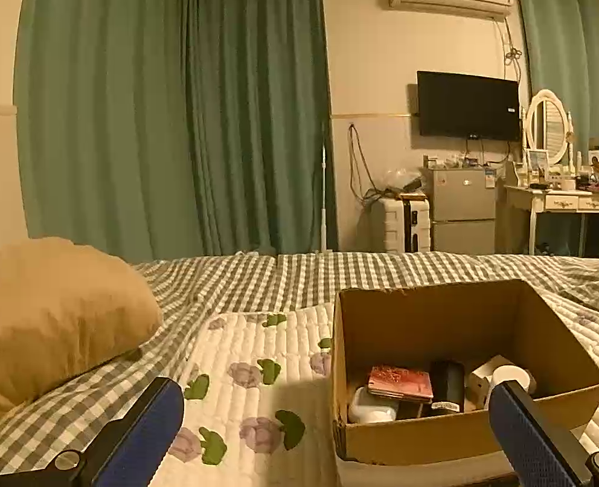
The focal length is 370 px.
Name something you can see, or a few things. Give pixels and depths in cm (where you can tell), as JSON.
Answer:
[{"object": "tan pillow", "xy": [0, 340]}, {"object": "black tube", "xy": [448, 383], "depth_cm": 35.2}, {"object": "open cardboard box", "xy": [471, 443], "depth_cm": 21.4}, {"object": "white bottle", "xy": [374, 406], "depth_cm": 33.0}, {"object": "red packet", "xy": [401, 383], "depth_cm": 34.7}]

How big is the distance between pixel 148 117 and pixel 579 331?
192.0 cm

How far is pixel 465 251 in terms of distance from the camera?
79.86 inches

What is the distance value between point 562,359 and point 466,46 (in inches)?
98.66

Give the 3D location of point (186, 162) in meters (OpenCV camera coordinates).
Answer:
(-0.736, -0.530, 2.300)

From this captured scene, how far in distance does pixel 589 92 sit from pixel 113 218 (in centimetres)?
316.4

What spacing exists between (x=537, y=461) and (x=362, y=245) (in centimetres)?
239.0

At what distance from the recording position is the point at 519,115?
82.96 inches

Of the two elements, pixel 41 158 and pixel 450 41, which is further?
pixel 450 41

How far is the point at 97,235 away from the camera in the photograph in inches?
51.76

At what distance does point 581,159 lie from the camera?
6.820 ft

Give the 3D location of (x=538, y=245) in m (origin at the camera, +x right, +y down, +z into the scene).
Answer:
(1.596, -0.020, 2.134)

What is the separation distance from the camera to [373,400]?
0.339 m

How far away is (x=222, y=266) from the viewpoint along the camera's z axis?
716 mm

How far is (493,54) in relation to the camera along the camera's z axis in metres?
2.096

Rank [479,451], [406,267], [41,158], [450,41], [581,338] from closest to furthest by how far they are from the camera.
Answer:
[479,451]
[581,338]
[406,267]
[41,158]
[450,41]

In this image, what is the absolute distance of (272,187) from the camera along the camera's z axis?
8.029 feet

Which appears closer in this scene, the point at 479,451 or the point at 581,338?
the point at 479,451
